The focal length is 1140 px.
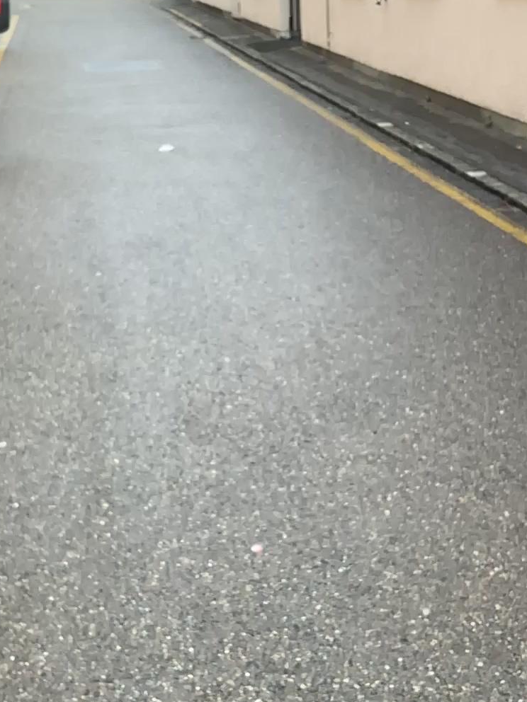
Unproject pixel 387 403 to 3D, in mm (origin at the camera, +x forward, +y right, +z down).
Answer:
(3991, 434, 186)

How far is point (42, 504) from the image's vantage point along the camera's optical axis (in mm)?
3276

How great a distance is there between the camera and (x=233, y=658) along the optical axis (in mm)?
2564

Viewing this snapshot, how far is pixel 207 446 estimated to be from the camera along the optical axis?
12.0 feet

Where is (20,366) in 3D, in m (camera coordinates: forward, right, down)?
(4.35, -0.93, 0.06)

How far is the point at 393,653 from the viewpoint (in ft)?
8.48

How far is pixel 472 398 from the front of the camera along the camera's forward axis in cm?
405

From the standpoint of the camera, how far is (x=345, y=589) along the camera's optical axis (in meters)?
2.84

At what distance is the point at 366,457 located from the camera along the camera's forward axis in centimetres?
358

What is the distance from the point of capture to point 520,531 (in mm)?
3134

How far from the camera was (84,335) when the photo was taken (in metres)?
4.69
